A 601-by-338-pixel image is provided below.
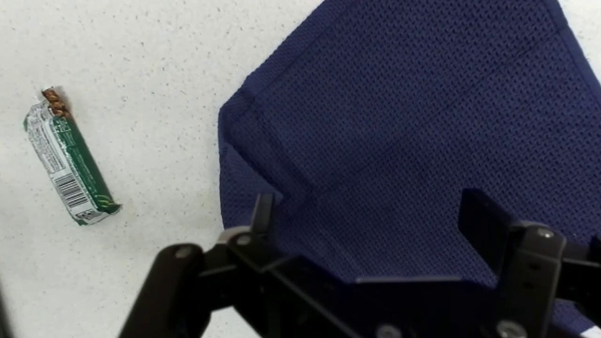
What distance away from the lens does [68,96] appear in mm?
324

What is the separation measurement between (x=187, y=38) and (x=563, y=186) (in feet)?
1.055

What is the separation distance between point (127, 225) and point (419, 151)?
0.294 metres

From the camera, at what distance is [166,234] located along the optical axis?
1.139 ft

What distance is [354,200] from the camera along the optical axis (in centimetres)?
30.0

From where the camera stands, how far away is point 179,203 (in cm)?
33.4

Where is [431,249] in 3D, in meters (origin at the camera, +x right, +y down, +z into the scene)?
(0.111, 0.070, 0.298)

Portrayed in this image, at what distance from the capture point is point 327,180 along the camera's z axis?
0.300 meters

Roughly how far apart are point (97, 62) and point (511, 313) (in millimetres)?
351

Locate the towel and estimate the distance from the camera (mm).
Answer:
[368, 201], 297 mm

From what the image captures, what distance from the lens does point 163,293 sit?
0.298ft

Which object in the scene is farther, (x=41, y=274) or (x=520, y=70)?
(x=41, y=274)

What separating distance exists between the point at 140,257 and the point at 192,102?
7.05 inches

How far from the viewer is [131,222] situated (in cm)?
35.2

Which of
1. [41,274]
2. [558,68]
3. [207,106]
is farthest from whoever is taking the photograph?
[41,274]

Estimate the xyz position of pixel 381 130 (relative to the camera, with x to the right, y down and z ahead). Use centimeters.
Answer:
(6.4, -3.2, 28.1)

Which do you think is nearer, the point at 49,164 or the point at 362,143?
the point at 362,143

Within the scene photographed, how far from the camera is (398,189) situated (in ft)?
0.949
